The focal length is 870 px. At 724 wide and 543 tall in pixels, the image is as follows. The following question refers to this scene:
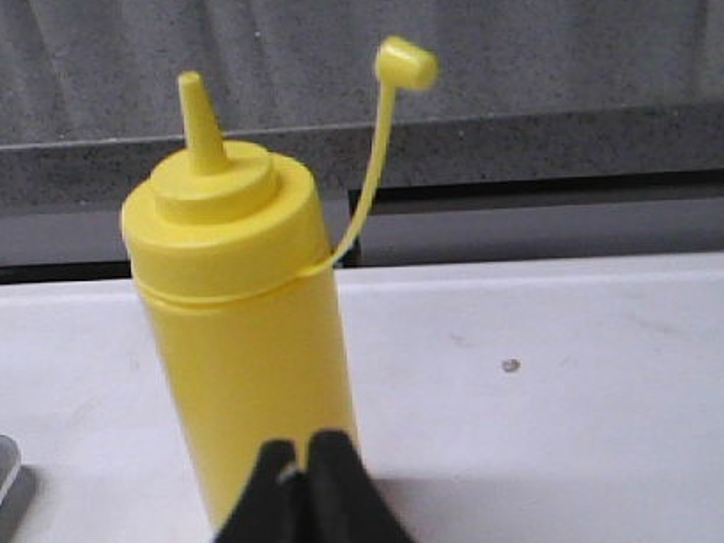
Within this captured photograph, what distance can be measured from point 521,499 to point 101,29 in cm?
47.0

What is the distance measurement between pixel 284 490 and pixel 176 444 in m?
0.331

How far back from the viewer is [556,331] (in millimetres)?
453

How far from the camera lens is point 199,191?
0.244 meters

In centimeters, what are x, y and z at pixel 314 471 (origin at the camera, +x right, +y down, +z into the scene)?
(-0.6, 2.3, 10.1)

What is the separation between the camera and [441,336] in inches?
18.10

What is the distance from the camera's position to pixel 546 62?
50.4 centimetres

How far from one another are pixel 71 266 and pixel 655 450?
1.175 feet

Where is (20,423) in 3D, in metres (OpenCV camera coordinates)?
(-0.173, 0.077, 0.433)

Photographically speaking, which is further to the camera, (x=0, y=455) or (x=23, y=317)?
(x=23, y=317)

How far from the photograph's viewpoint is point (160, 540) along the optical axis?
36.6 centimetres

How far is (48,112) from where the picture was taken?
51.5cm

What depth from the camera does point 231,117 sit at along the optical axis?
19.09 inches

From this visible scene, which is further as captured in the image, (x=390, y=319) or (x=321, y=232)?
(x=390, y=319)

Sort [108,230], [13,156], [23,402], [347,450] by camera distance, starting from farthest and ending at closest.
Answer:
[108,230] → [13,156] → [23,402] → [347,450]

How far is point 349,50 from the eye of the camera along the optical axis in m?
0.554

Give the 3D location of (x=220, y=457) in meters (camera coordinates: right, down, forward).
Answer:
(-0.047, 0.061, 0.284)

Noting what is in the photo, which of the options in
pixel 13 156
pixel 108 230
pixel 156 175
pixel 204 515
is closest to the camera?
pixel 156 175

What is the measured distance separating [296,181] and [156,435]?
0.202 metres

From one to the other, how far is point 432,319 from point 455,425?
0.080 meters

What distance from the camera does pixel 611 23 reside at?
54.5cm

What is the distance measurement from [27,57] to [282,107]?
0.233 metres

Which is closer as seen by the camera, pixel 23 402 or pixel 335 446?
pixel 335 446
